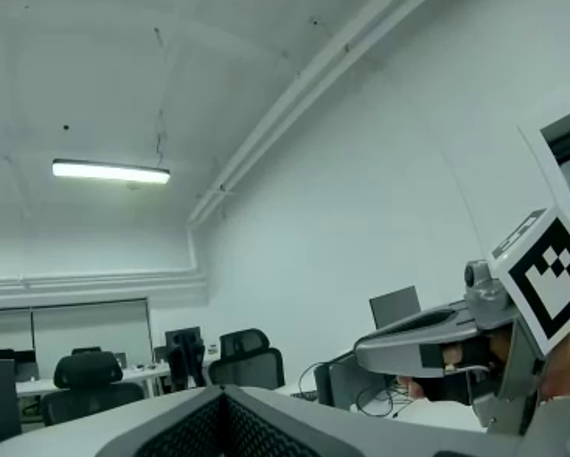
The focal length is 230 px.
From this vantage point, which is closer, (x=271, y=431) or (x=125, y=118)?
(x=271, y=431)

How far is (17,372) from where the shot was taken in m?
1.33

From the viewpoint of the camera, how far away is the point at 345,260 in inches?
79.57

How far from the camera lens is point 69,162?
156.8 centimetres

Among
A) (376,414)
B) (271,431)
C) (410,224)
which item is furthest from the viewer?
(410,224)

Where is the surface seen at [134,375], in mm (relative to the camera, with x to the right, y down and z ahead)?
(-1724, 1748, 2038)

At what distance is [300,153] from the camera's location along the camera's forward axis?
2455mm

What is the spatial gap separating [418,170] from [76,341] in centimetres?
427.0

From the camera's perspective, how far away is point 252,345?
1.41 m

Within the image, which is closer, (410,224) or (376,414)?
(376,414)

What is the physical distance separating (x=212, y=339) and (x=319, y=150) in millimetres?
3079

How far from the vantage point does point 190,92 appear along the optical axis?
216.3cm

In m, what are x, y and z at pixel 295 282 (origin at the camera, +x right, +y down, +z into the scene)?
(0.121, 0.538, 2.374)

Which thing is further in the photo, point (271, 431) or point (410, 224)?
point (410, 224)

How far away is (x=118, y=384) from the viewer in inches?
32.37

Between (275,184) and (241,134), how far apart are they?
0.85m

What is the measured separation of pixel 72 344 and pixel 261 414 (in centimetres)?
379.3

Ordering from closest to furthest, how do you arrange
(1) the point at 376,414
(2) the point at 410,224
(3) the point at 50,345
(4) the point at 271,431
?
(4) the point at 271,431 → (1) the point at 376,414 → (2) the point at 410,224 → (3) the point at 50,345

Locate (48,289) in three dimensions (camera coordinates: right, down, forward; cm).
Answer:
(-297.1, 69.5, 194.1)

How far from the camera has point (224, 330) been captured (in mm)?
3200

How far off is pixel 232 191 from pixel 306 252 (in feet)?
4.65

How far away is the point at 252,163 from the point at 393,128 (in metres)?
1.40

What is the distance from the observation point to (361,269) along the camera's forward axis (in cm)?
192.0
